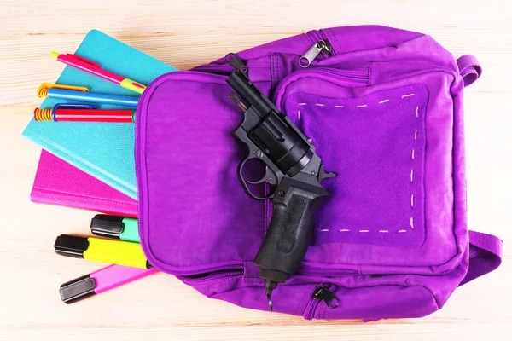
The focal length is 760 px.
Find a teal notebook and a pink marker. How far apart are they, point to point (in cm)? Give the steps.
Teal notebook: at (99, 137), depth ≈ 83.8 cm
Pink marker: at (101, 281), depth ≈ 87.5 cm
Difference across the image ≈ 16.6 cm
Depth difference = 87.5 - 83.8 = 3.7 cm
Distance = √(difference across the image² + depth difference²) = √(16.6² + 3.7²) = 17.0 cm
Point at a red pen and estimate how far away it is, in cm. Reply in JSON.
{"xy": [84, 114], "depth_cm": 83.0}
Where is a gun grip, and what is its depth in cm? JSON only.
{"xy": [288, 229], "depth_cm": 75.8}
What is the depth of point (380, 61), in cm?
80.7
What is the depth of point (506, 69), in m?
0.881
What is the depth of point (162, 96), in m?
0.786
